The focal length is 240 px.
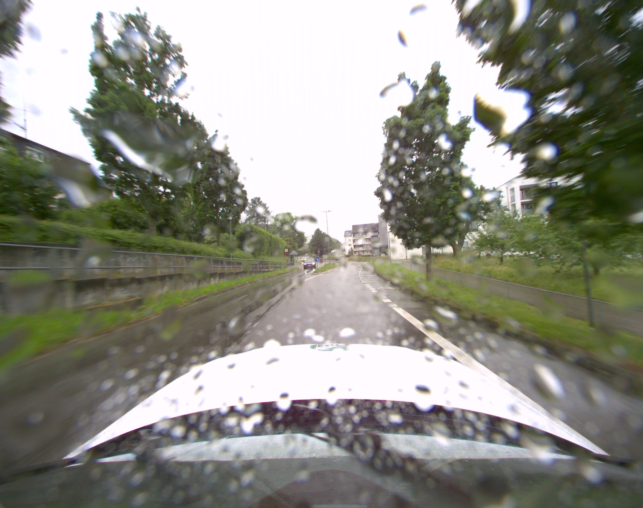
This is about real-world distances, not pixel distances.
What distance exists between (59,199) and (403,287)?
18.3 meters

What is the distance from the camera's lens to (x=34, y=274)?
7426mm

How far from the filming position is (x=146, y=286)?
352 inches

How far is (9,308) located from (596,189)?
11.2m

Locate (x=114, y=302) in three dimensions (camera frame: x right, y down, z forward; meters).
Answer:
(-6.70, 1.56, 7.61)

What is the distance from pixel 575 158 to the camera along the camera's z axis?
3.39 metres

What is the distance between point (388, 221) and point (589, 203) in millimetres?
9644

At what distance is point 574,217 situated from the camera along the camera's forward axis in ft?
14.6

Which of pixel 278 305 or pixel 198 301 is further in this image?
pixel 198 301

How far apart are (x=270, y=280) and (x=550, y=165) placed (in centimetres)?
1931

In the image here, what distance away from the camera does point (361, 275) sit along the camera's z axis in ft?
58.7

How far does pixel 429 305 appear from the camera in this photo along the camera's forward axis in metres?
7.71

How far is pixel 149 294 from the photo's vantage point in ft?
29.8

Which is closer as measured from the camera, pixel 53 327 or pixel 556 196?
pixel 556 196

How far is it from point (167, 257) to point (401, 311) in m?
12.5

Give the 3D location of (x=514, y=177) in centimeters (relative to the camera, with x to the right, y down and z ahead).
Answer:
(416, -164, 531)

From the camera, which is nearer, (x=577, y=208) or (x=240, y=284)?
(x=577, y=208)

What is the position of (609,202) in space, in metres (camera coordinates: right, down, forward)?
(4.61, -0.81, 3.92)

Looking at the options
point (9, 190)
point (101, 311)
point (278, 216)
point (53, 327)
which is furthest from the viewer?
point (278, 216)

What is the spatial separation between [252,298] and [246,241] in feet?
71.6

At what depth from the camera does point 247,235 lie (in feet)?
98.9

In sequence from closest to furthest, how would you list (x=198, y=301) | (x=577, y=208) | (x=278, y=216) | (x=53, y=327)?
1. (x=577, y=208)
2. (x=53, y=327)
3. (x=198, y=301)
4. (x=278, y=216)

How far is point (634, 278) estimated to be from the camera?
47.3 ft
